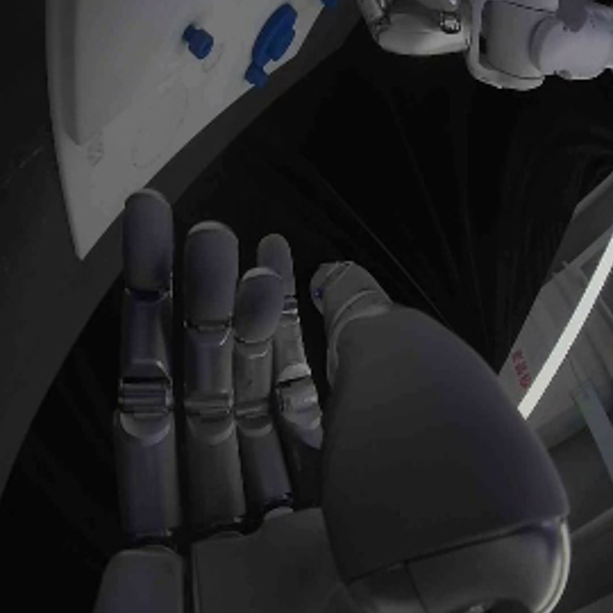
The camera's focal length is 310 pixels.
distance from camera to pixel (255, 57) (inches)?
About 10.8 inches from the camera.
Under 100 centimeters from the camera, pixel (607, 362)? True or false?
False
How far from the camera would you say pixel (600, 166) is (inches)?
It's roughly 35.7 inches from the lens.
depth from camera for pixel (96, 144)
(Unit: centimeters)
Close to 15.1 centimeters.
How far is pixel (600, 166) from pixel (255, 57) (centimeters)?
Somewhere around 152.1 centimeters.
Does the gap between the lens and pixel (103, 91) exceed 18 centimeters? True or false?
False
